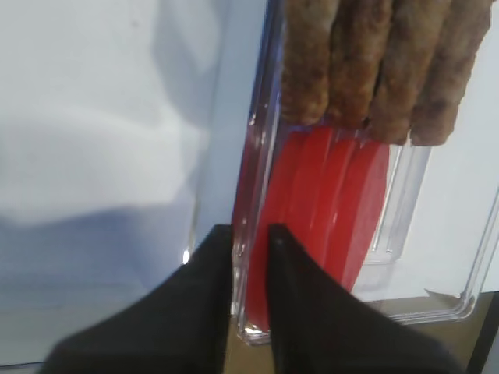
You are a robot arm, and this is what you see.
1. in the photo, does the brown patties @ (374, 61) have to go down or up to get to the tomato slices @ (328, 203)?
down
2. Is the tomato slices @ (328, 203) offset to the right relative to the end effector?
yep
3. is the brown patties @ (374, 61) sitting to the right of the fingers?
yep
